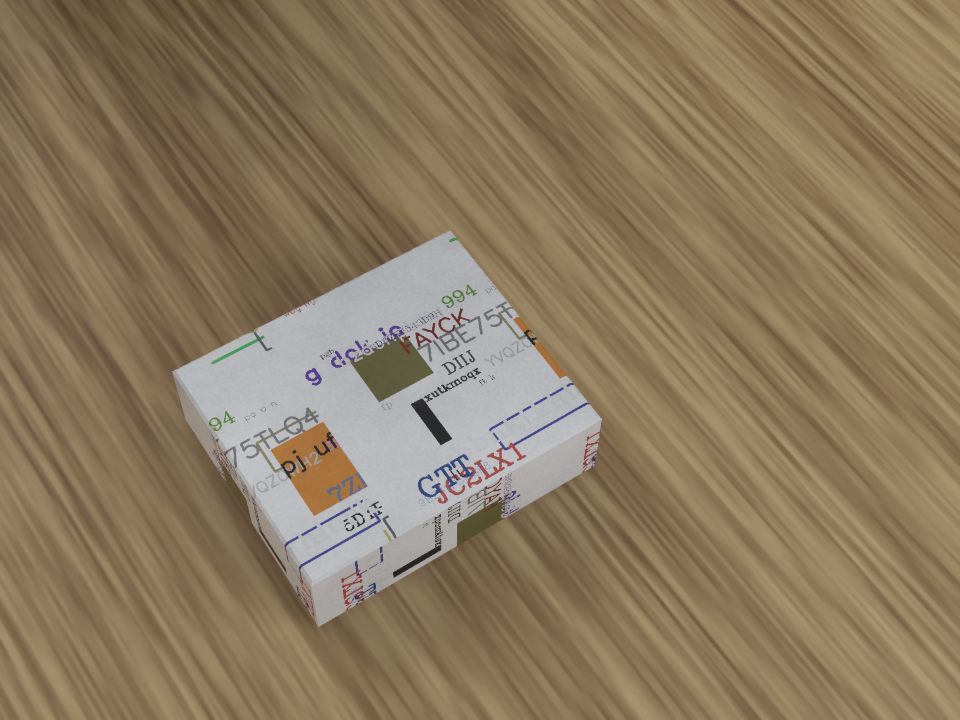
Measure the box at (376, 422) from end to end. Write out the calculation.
Physical size ≈ 8.8 cm
Opposite edges: (239, 503), (531, 332)
Size in the image = √((531 - 239)² + (503 - 332)²) = 338 px
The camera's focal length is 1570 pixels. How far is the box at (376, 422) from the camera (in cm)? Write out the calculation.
Distance from the camera = focal length · physical size / size in the image = 1570 · 8.8 / 338 = 40.9 cm
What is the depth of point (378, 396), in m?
0.40
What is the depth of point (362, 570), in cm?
38.5
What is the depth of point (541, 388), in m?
0.41
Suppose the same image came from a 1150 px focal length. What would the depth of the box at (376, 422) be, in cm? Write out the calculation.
Distance from the camera = focal length · physical size / size in the image = 1150 · 8.8 / 338 = 29.9 cm
